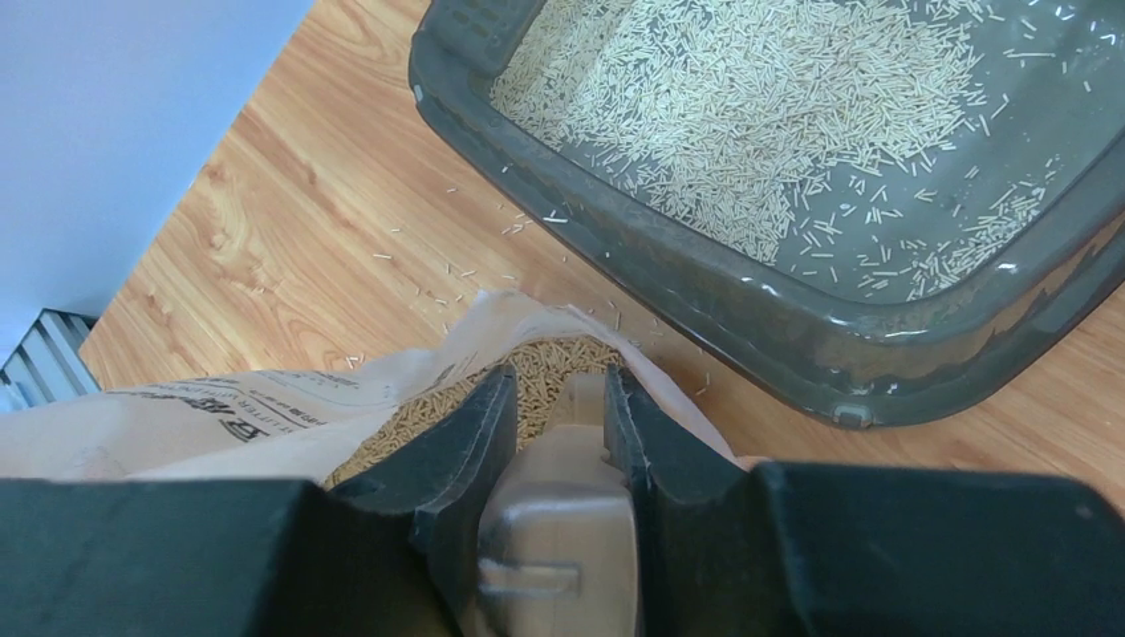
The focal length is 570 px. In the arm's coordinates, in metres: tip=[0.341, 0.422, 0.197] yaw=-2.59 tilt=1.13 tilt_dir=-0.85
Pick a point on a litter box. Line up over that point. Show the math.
Litter box: at (884, 357)
Going straight down, the gripper lands at: (658, 415)
Gap right in the image ≈ 0.095 m
Gap up in the image ≈ 0.012 m
Image right, in the arm's axes = (cos(yaw), sin(yaw)) = (cos(-2.59), sin(-2.59)) = (-0.852, -0.524)
Image up, in the arm's axes = (-sin(yaw), cos(yaw)) = (0.524, -0.852)
Move = gap right * image right + gap up * image up = 0.095 * (-0.852, -0.524) + 0.012 * (0.524, -0.852) = (-0.075, -0.060) m
Target = tip + move = (0.341, 0.422) + (-0.075, -0.060) = (0.266, 0.362) m
Distance to move = sqrt((-0.075)^2 + (-0.060)^2) = 0.096 m
Already lined up (within 0.02 m)? 0.096 >= 0.02, so no
